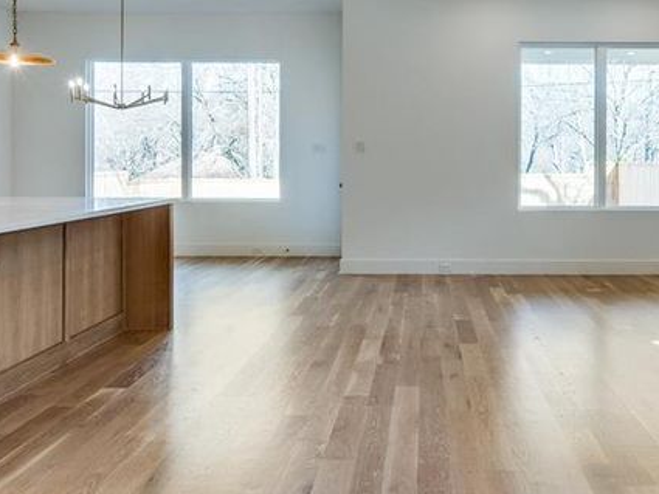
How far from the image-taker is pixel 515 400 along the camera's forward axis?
3.23 m

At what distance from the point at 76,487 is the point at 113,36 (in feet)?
22.6

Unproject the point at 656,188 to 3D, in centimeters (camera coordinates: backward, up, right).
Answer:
(-640, 61, 345)

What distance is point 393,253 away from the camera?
6826 millimetres

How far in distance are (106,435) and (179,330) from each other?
5.92 ft

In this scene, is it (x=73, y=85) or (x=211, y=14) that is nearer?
(x=73, y=85)

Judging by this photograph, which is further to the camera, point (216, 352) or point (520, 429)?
point (216, 352)

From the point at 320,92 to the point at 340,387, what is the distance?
17.2ft

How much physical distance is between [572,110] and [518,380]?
396 cm

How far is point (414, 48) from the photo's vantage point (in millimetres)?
6536

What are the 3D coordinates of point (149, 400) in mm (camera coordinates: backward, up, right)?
(-3539, -729, -844)

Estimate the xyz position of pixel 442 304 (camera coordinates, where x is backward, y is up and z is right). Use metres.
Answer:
(-5.40, -0.46, 0.96)

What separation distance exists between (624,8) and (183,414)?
567 cm

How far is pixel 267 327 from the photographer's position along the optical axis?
4885 millimetres

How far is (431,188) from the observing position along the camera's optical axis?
669cm

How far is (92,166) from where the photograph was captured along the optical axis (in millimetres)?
8690

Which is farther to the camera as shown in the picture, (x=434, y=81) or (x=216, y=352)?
(x=434, y=81)

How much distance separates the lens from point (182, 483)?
264cm

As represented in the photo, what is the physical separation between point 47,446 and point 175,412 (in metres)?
0.53

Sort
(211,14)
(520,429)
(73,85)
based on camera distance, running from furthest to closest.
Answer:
(211,14), (73,85), (520,429)

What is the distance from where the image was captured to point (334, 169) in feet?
26.8

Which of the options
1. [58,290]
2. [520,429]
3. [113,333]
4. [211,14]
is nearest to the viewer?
[520,429]

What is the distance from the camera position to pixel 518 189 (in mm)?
6572
